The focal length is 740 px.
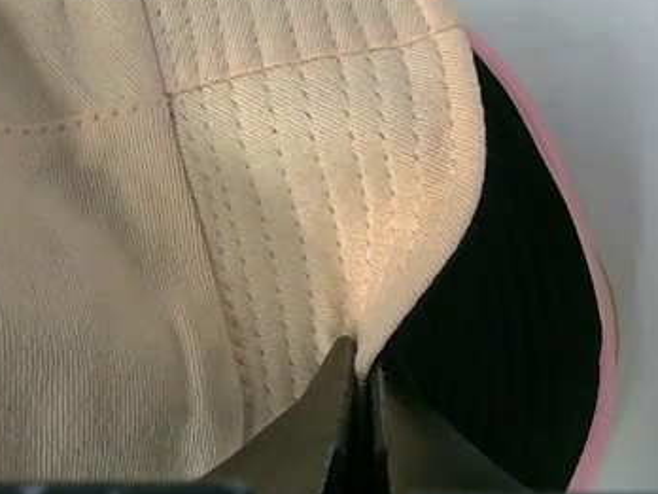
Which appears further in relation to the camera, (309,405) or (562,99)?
(562,99)

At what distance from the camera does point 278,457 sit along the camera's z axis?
0.285 feet

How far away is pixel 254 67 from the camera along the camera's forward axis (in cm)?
16.6

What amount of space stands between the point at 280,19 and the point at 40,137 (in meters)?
0.058

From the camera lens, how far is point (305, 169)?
0.540 feet

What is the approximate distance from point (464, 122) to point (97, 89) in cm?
8.1

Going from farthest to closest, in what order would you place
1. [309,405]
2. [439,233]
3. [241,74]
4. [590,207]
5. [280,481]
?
[590,207] → [241,74] → [439,233] → [309,405] → [280,481]

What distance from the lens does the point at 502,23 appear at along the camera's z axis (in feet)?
1.177

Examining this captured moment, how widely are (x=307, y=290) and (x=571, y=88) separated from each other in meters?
0.209

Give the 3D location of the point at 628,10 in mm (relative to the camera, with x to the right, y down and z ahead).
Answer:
(129, -101, 311)

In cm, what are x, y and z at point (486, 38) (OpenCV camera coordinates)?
(7.8, -10.3, 36.4)

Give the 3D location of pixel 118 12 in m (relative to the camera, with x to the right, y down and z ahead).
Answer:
(-0.047, -0.053, 0.170)

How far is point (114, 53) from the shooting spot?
6.65 inches

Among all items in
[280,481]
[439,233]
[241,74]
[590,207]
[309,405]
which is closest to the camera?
[280,481]

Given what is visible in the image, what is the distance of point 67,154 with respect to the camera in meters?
0.166

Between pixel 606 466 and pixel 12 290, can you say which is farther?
pixel 606 466

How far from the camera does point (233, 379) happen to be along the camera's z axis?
165 millimetres

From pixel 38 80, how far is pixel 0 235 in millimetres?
39

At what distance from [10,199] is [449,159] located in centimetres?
9.0

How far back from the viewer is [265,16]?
16.7cm

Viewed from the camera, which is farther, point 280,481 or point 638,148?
point 638,148

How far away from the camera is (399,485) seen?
7.7 centimetres

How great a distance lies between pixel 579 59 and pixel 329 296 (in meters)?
0.215
